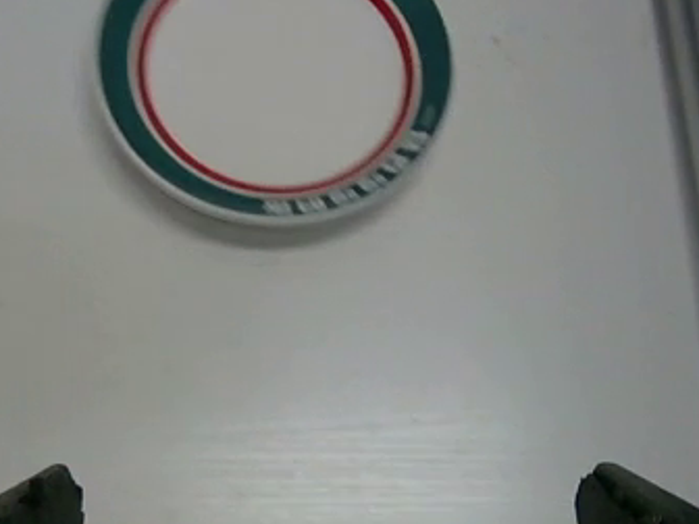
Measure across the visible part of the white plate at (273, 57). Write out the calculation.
Actual size ≈ 19.6 cm
Edges: (98, 65), (450, 65)
Size in pixels = 450 - 98 = 352 px
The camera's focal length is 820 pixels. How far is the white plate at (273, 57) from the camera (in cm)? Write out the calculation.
Depth = focal length × actual size / size in pixels = 820 × 19.6 / 352 = 45.7 cm
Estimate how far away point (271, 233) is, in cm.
45.2
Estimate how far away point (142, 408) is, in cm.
41.9
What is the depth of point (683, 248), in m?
0.483
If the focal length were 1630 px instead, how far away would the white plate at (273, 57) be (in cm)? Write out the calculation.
Depth = focal length × actual size / size in pixels = 1630 × 19.6 / 352 = 90.8 cm
